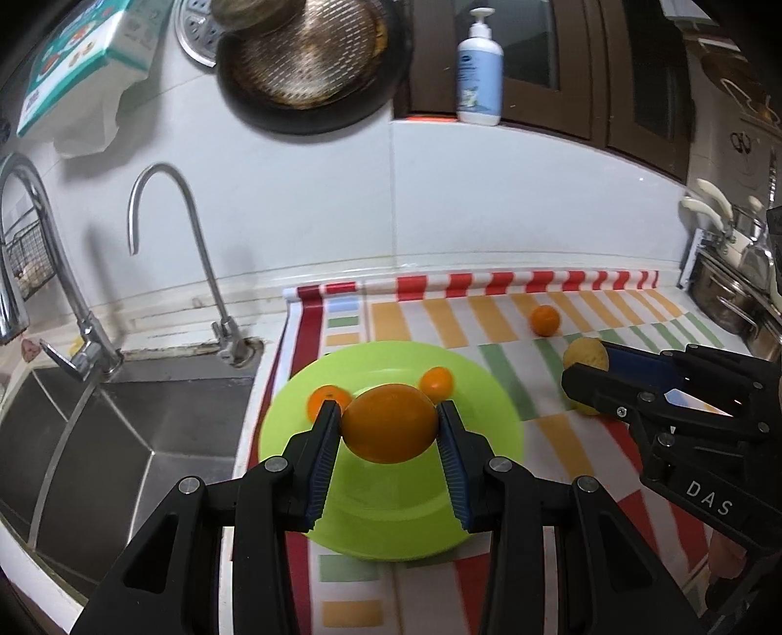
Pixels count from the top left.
<question>If the striped cloth at pixel (468, 314) is the reference, is the orange at pixel (389, 424) closer to the camera or farther away?</question>
<answer>closer</answer>
<question>quick depth q: does the big yellow-green fruit at pixel (587, 351) need to go farther from the cam or closer to the cam to get to the green plate at pixel (384, 512)?</question>
<answer>farther</answer>
<question>I need the orange at pixel (389, 424) at the big yellow-green fruit at pixel (587, 351). Do I move it left or right in the picture?</question>
<answer>right</answer>
<question>Going by the photo, to move the big yellow-green fruit at pixel (587, 351) to where the green plate at pixel (384, 512) is, would you go right or left?</question>
<answer>left</answer>
<question>To get the big yellow-green fruit at pixel (587, 351) to the green plate at pixel (384, 512), which way does it have to go in the frame: down or up?</question>
<answer>down</answer>
